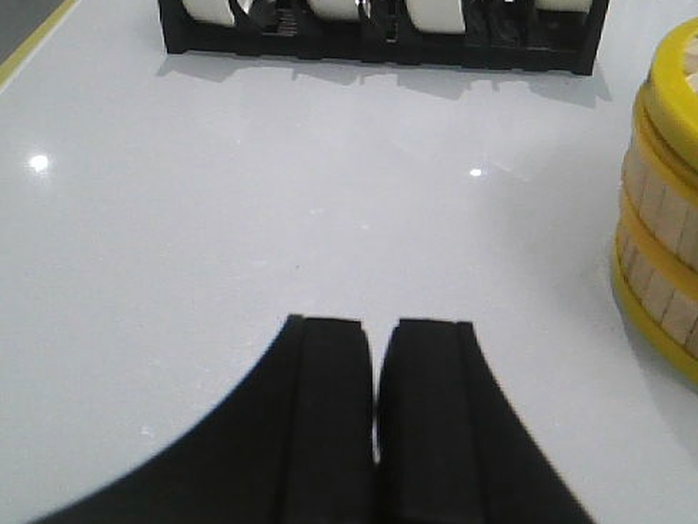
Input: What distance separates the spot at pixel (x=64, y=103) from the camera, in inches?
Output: Somewhere near 23 inches.
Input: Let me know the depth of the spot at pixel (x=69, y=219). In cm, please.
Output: 49 centimeters from the camera.
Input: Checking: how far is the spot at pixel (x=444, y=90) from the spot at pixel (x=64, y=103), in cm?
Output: I'd say 33 centimeters.
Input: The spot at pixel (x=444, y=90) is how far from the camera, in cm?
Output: Its depth is about 62 centimeters.
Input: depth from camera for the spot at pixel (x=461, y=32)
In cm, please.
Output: I'd estimate 63 centimeters.
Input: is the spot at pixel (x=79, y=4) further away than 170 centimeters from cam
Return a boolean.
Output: false
